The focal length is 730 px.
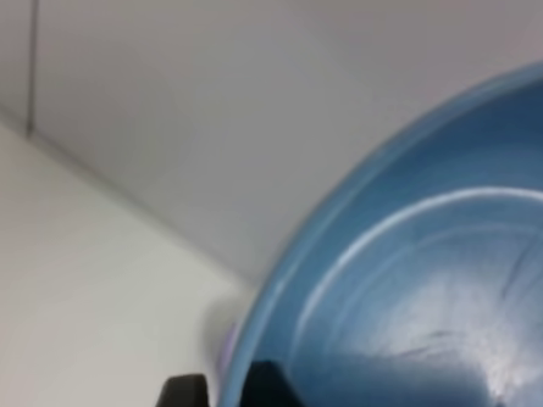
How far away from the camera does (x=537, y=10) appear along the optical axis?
0.325 metres

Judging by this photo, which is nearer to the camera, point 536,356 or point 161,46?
point 536,356

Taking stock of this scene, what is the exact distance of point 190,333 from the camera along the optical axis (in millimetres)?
594

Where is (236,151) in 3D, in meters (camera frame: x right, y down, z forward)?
(-0.025, -0.036, 0.510)

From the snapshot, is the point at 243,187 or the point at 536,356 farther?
the point at 243,187

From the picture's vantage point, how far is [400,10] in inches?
14.20

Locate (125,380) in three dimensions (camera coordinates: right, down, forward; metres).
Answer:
(-0.111, 0.135, 0.555)

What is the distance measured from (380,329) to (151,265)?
1.599 feet

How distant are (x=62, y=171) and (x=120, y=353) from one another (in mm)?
169

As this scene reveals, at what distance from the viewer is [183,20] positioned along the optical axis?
0.449 meters

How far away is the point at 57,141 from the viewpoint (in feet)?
2.084

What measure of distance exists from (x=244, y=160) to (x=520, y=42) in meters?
0.221

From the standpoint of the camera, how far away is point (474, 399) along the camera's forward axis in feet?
0.489

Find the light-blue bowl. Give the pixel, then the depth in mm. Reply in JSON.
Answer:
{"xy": [465, 335], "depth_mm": 149}

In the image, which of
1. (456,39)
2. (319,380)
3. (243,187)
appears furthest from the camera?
(243,187)

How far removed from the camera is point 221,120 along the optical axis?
1.620ft

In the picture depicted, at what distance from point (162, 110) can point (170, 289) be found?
0.536 ft

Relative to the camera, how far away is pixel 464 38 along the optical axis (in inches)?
13.87
